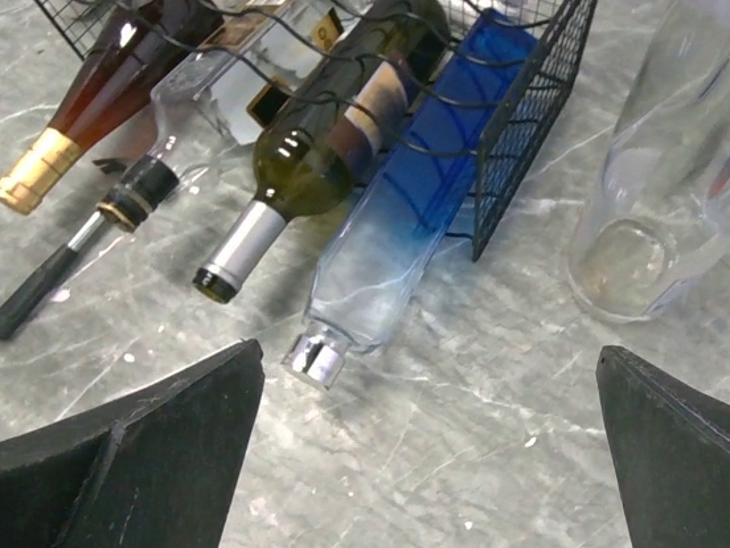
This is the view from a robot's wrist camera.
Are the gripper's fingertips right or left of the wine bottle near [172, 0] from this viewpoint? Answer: Right.
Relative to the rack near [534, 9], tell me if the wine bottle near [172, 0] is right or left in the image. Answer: Left.
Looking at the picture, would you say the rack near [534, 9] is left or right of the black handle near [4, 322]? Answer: Right.
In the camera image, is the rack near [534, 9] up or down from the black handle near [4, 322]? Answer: Up.
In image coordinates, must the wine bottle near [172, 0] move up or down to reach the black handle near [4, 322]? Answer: Down.
